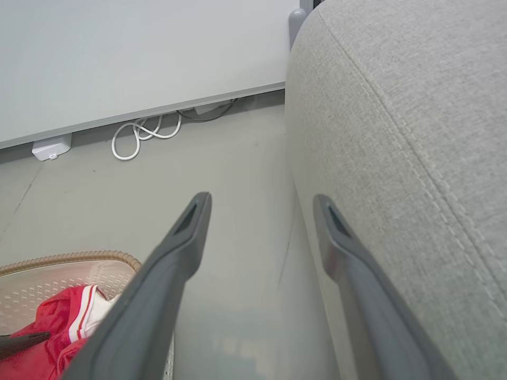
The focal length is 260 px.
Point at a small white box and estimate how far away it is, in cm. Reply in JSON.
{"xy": [51, 146], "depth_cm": 70.9}
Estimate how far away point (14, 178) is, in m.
0.69
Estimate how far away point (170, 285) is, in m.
0.07
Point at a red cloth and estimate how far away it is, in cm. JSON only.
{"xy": [39, 363], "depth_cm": 27.9}
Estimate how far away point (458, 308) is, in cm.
10.3
